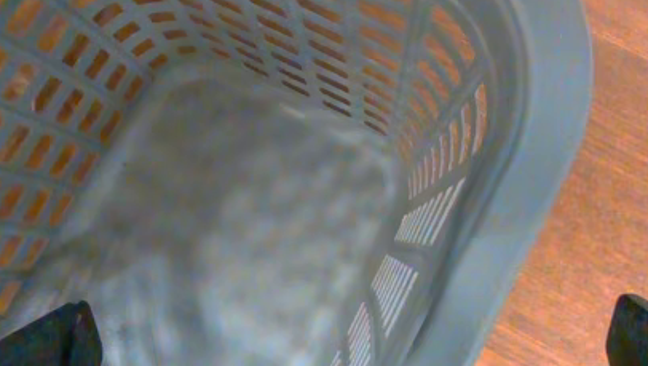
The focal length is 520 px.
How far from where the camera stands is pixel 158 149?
0.422 metres

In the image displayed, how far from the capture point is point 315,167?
402mm

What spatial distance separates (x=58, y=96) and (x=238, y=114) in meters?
0.128

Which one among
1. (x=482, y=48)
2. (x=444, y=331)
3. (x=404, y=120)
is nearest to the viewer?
(x=444, y=331)

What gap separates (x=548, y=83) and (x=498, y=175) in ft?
0.095

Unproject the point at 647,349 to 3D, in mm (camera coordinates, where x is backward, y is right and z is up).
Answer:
(-79, 50, -26)

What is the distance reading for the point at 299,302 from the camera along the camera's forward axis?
38.9 centimetres

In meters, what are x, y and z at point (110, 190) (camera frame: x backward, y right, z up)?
(-0.422, -0.168, -0.005)

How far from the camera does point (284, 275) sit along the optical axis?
0.394 metres

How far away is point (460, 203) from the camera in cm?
15.0

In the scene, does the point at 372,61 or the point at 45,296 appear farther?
the point at 45,296

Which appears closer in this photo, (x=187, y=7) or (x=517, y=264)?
(x=517, y=264)

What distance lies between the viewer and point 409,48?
0.737ft

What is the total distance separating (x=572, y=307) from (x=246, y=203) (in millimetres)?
262

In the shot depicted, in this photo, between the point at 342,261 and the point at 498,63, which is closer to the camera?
the point at 498,63

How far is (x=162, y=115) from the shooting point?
0.426 meters

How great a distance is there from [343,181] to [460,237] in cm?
25.9

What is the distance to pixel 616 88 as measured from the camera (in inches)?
16.18

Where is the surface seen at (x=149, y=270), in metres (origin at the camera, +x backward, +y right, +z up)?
(-0.410, -0.132, -0.066)

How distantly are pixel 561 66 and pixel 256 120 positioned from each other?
302 mm

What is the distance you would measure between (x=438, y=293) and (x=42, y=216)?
0.345 meters

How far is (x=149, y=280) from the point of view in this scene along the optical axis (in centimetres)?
40.8

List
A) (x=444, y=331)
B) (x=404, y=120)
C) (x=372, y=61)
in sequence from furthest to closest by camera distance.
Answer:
(x=404, y=120) > (x=372, y=61) > (x=444, y=331)
